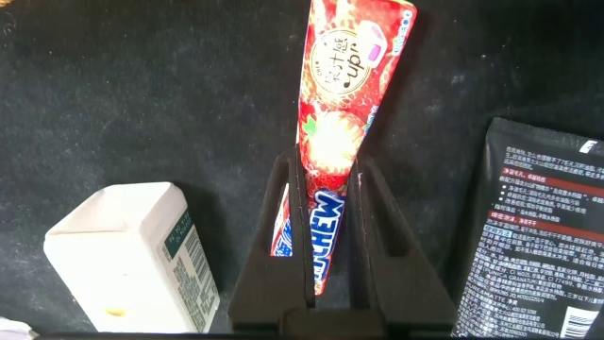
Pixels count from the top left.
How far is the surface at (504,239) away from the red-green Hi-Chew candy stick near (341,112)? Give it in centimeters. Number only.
7.9
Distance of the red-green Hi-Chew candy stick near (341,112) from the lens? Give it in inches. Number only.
4.0
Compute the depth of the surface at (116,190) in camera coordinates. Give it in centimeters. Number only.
13.7
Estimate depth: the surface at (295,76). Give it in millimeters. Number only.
107
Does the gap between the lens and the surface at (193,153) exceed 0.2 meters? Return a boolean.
False
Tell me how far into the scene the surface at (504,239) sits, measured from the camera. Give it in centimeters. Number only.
11.5
